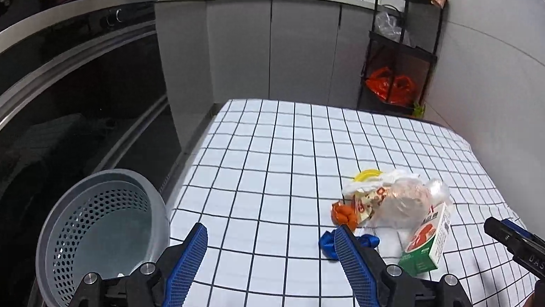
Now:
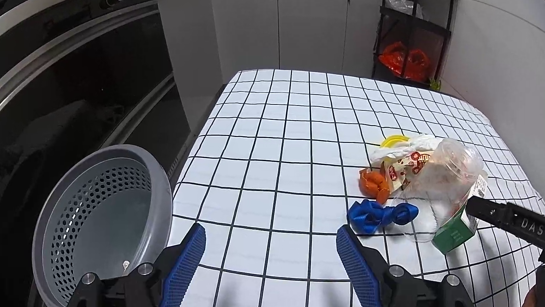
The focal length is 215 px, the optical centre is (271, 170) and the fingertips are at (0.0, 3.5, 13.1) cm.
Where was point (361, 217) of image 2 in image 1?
[330, 244]
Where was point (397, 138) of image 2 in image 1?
[370, 172]
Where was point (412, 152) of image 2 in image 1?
[379, 188]
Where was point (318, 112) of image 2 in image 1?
[300, 145]
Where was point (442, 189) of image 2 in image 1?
[408, 219]
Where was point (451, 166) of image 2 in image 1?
[414, 200]
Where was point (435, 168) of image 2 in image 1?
[400, 202]
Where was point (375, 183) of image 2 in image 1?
[344, 215]
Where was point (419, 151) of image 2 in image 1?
[385, 187]
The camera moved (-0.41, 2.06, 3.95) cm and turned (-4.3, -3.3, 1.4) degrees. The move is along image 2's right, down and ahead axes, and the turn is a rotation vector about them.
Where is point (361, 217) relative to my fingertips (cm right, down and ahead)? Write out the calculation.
In image 1: (330, 244)
Lens distortion: too large to triangulate
Estimated depth ~ 19.0 cm
Right of the camera ~ 8.6 cm
Down from the camera ~ 4.4 cm
From the fingertips = (right, down, depth) - fingertips = (8.6, 4.4, 19.0) - (0.0, 3.5, 13.1) = (8.6, 0.9, 5.9) cm
Between the fingers? no
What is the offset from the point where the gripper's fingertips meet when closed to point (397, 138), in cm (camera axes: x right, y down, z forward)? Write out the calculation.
In image 1: (370, 172)
Lens distortion: too large to triangulate
Estimated depth ~ 26.3 cm
Right of the camera ~ 17.7 cm
Down from the camera ~ -4.5 cm
From the fingertips = (right, down, depth) - fingertips = (17.7, -4.5, 26.3) - (0.0, 3.5, 13.1) = (17.7, -8.0, 13.2) cm
Between the fingers? no
